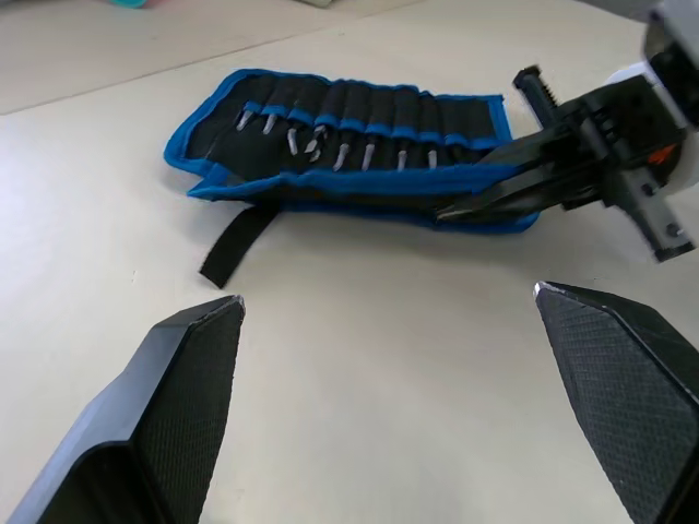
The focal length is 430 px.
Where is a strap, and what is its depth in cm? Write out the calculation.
Position in the image: (238, 246)
Endpoints: (226, 229), (249, 247)
Size in the image = √((249 - 226)² + (247 - 229)²) = 29 px
Actual size ≈ 1.5 cm
Distance from the camera = focal length × actual size / size in the image = 430 × 1.5 / 29 = 22.2 cm
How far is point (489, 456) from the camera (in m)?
0.149
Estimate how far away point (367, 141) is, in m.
0.260
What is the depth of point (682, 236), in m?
0.173
